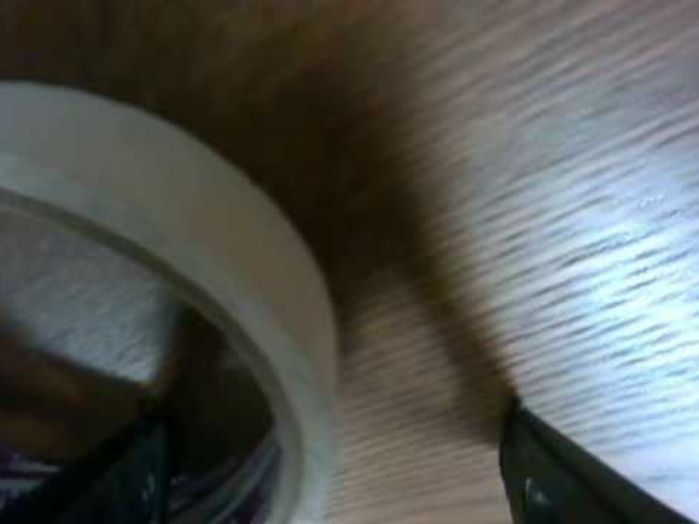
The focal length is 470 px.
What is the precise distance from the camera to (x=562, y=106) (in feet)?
0.227

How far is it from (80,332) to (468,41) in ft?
0.270

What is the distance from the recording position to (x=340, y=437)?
0.333ft

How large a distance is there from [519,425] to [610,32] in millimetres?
65

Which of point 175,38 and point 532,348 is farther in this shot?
point 532,348

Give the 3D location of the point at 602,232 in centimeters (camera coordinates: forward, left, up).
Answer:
(7.9, -4.2, 0.5)

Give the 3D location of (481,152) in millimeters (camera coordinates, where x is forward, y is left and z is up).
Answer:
(72, -20, 17)

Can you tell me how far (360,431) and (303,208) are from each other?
0.052 m

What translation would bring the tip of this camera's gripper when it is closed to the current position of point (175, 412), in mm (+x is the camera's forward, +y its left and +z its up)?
(0, 33, 4)

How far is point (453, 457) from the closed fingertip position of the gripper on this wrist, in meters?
0.029

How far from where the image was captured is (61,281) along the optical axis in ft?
0.267

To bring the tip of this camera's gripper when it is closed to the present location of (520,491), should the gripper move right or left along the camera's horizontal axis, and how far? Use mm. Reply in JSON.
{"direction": "right", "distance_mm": 33}

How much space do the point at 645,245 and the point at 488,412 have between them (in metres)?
0.044

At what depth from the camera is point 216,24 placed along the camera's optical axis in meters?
0.063

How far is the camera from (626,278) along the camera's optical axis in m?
0.083

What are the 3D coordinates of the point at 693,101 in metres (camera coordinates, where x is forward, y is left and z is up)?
(0.069, -0.050, 0.023)

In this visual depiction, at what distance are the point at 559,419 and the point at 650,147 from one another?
5.8 cm

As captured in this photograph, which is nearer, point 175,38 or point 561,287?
point 175,38

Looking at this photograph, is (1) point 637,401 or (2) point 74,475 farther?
(1) point 637,401

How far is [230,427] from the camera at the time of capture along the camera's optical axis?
0.317 ft

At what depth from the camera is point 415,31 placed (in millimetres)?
64

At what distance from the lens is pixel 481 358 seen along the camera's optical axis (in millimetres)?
91

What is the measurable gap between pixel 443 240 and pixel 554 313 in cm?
2.6

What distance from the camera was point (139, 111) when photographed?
0.067 metres
